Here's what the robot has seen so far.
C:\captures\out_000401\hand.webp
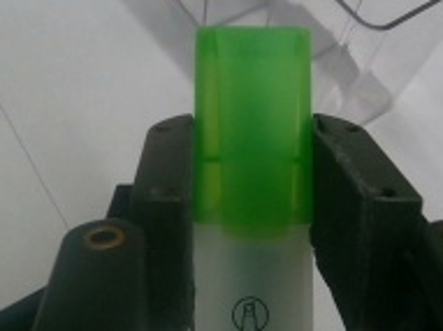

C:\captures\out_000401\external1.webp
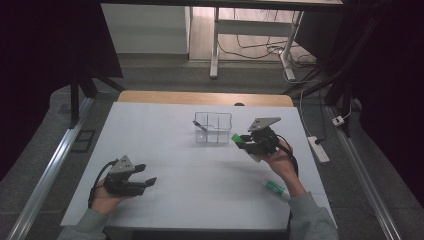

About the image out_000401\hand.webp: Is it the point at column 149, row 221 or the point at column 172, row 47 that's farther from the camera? the point at column 172, row 47
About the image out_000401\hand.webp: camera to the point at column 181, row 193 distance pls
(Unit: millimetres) approx. 75 millimetres
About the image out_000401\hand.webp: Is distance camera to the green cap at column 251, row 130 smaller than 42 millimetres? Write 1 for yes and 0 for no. 0
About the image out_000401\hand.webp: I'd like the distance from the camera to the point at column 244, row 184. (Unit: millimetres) approx. 90 millimetres
